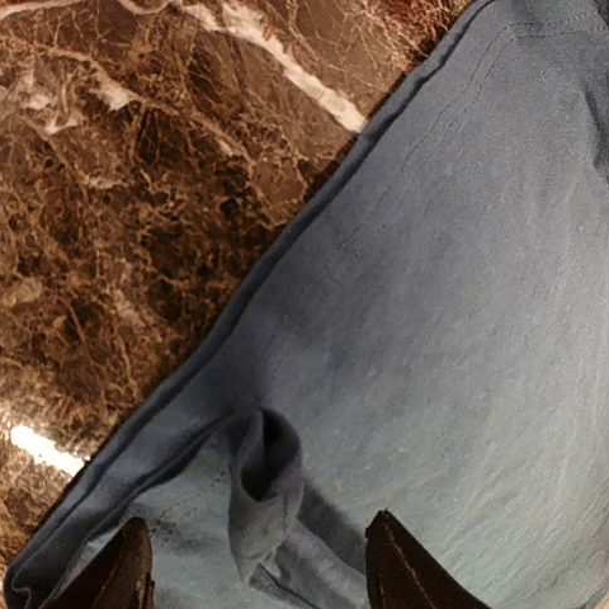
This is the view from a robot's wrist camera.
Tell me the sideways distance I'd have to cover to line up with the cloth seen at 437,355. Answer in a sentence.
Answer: The off-center distance of the cloth seen at 437,355 from the gripper centerline is 6.3cm to the right.
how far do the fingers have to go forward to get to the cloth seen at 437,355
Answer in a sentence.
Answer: The along-axis distance from the fingertips to the cloth seen at 437,355 works out to 6.3cm.
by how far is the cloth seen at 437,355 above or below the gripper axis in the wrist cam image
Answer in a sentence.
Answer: To line the gripper up with the cloth seen at 437,355 in its own frame, it must move 1.2cm up.
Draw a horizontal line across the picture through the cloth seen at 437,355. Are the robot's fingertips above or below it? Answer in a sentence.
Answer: In the picture, the robot's fingertips are below the cloth seen at 437,355.
